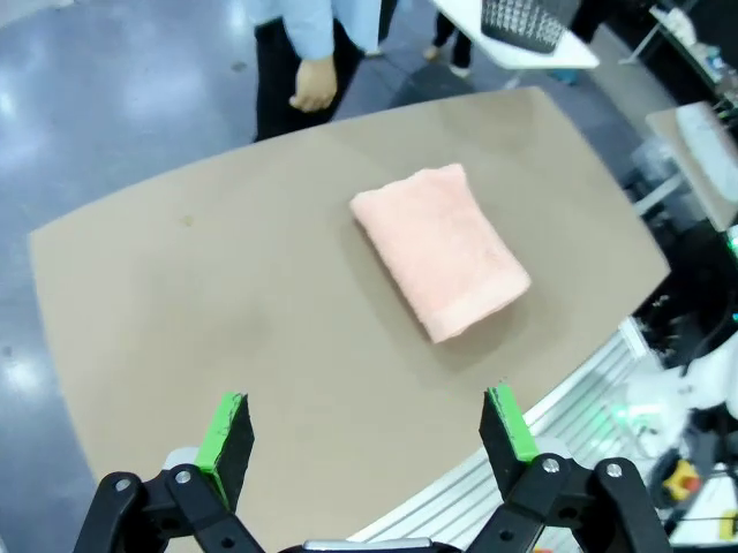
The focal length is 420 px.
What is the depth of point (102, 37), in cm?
173.5
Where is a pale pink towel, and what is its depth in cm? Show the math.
Position in the image: (454, 270)
Endpoints: (402, 181), (484, 315)
Apparent span = sqrt((484 - 402)**2 + (315 - 181)**2) = 157 px
True span ~ 23.7 cm
Distance = focal length * true span / apparent span = 420 * 23.7 / 157 = 63.4 cm
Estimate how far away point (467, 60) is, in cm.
223.5
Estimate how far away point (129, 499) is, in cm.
7.8
